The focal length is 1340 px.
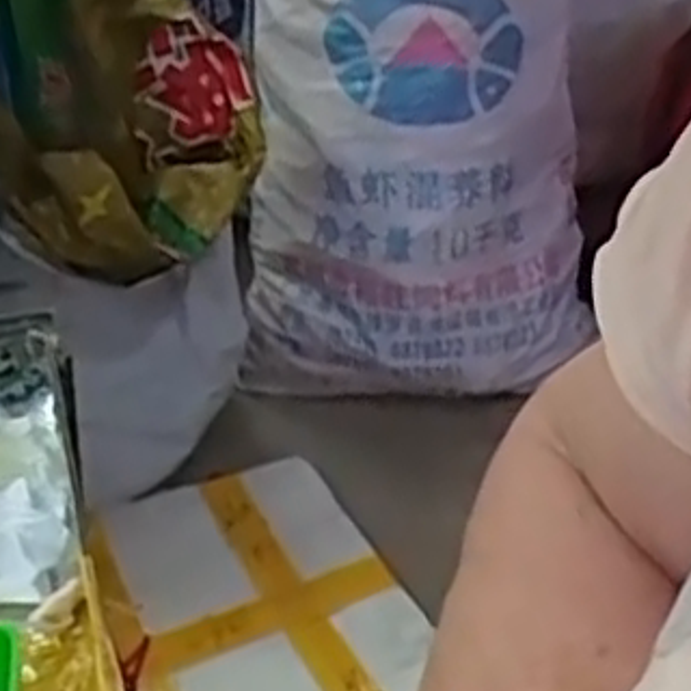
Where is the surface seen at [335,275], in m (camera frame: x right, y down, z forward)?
(-0.011, -0.080, 1.530)

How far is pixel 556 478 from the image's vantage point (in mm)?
375

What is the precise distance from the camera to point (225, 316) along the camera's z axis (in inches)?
62.61

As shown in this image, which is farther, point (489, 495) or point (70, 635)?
point (70, 635)

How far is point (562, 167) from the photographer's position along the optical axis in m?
1.563

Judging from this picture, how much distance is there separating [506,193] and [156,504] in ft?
1.683

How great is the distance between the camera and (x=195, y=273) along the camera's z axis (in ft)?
5.097

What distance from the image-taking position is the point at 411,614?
1353mm

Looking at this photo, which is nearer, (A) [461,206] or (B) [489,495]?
(B) [489,495]

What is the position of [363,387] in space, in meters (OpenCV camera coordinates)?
(0.023, 0.052, 1.665)

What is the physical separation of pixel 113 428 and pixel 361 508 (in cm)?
28.9

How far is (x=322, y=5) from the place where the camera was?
138.4 cm

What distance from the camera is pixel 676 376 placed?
0.904ft

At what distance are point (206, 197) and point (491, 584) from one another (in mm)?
967

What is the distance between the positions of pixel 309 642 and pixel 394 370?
40.1 centimetres

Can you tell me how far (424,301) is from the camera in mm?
1536

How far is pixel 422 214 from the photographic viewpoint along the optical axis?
1.473m

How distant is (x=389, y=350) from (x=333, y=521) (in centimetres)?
22.1

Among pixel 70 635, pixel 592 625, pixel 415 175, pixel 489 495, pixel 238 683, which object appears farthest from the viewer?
pixel 415 175

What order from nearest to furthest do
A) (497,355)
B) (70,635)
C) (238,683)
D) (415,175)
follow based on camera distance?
1. (70,635)
2. (238,683)
3. (415,175)
4. (497,355)

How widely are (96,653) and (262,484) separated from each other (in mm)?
1059

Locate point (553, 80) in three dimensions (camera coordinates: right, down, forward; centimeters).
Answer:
(23.4, -29.7, 147.8)

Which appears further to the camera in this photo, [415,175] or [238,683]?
[415,175]
